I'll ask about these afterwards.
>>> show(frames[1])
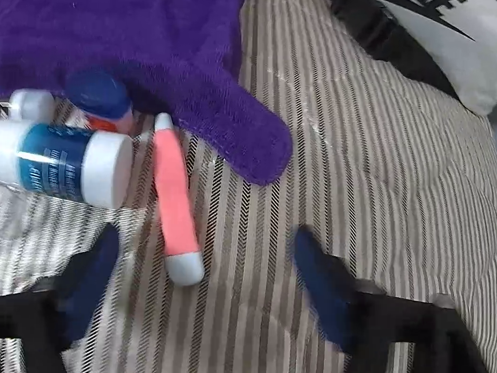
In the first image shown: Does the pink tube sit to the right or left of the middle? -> left
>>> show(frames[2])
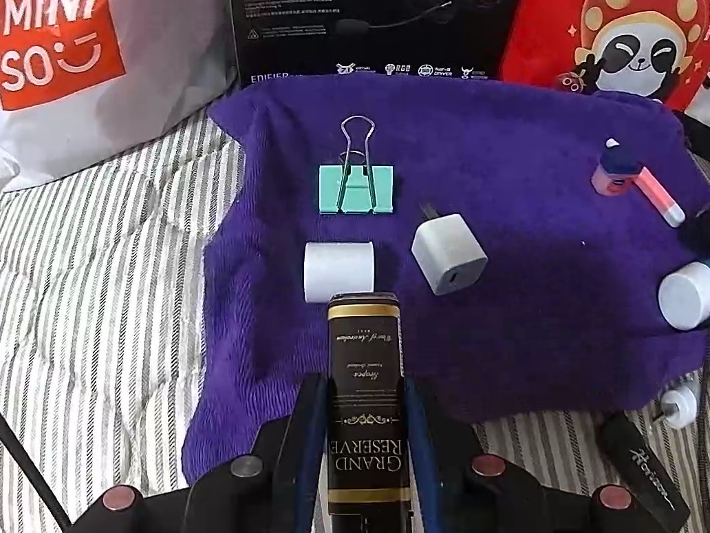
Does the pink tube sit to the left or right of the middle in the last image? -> right
